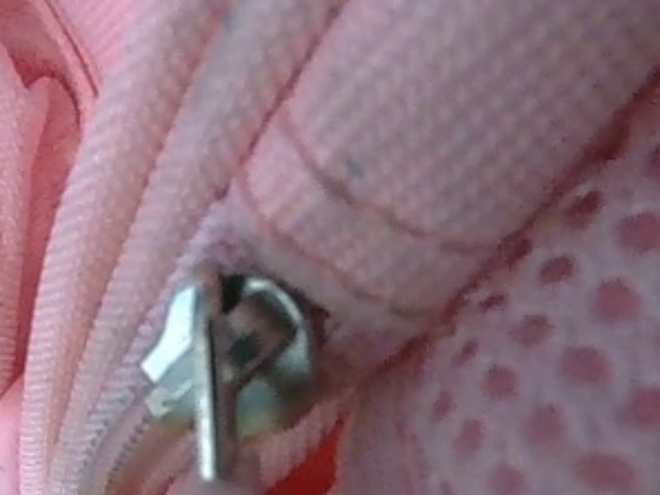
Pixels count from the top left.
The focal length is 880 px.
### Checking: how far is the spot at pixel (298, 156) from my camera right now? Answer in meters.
Approximately 0.072 m.

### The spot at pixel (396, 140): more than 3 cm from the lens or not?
Yes.

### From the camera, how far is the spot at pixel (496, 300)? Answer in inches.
Approximately 2.9 in.

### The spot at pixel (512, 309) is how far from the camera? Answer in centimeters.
Approximately 7.3 cm.

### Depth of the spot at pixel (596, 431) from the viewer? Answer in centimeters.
Approximately 6.5 cm.

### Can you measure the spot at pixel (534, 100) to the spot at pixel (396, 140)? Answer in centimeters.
Approximately 1.0 cm.

